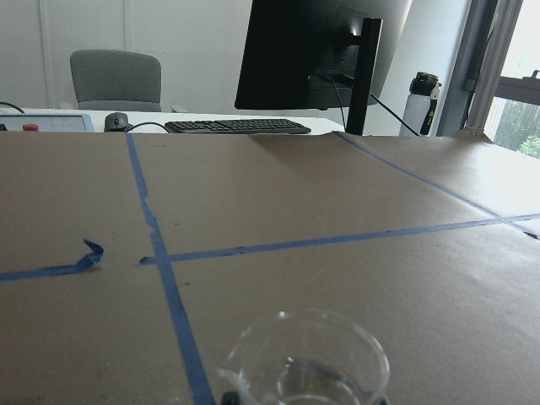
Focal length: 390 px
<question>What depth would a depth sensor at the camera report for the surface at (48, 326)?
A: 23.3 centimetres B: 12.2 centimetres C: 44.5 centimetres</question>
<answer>A</answer>
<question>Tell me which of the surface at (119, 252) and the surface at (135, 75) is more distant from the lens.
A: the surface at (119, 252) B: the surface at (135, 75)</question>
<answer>B</answer>
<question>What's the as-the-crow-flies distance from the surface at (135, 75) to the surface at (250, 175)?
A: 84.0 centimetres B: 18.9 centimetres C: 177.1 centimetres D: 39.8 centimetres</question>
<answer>C</answer>
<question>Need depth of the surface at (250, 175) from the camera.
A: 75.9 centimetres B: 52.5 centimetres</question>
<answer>B</answer>
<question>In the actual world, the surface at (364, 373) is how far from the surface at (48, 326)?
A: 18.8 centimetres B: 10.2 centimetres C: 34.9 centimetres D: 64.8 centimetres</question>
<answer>A</answer>
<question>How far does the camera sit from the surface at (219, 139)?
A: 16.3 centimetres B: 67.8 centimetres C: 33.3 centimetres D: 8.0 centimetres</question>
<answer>B</answer>
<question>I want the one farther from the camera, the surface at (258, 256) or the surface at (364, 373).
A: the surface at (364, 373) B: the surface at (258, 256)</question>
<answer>B</answer>
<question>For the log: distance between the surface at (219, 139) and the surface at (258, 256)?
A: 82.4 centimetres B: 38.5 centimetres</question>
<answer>B</answer>
